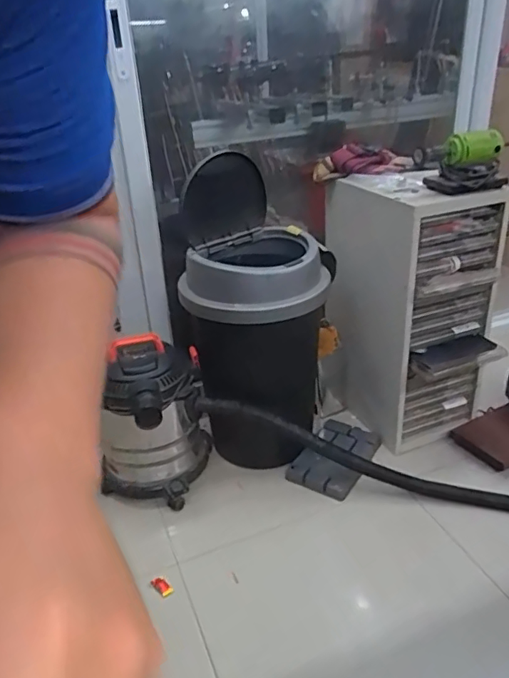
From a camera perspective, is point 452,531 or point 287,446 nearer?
point 452,531

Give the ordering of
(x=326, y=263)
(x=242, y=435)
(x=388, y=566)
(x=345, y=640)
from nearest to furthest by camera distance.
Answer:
(x=345, y=640)
(x=388, y=566)
(x=326, y=263)
(x=242, y=435)

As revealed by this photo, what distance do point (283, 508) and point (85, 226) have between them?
1137 millimetres

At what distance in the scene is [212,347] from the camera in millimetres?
1324

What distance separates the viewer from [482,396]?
1.64 meters

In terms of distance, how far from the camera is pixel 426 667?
1044 millimetres

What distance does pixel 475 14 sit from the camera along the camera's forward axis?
4.783 feet

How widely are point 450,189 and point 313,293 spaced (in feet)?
1.27

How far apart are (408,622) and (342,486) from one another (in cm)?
34.0

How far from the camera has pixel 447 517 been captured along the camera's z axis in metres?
1.28

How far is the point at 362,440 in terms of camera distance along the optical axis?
1.53m

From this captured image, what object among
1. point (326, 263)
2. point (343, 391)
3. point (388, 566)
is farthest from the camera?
point (343, 391)

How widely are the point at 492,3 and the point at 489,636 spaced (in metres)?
1.52

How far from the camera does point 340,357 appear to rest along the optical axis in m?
1.58

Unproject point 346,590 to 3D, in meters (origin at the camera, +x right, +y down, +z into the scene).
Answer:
(0.205, 0.558, 1.195)

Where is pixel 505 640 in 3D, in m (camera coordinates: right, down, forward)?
(0.493, 0.593, 1.057)

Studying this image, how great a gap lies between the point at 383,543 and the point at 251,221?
2.828 ft

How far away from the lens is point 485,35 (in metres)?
1.44

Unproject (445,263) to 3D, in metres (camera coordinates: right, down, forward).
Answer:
(0.456, -0.180, 1.288)

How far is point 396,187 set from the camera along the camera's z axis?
126.6 centimetres

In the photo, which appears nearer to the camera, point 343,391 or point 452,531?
point 452,531

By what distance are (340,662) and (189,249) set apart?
3.101 feet

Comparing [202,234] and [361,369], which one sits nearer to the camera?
[202,234]
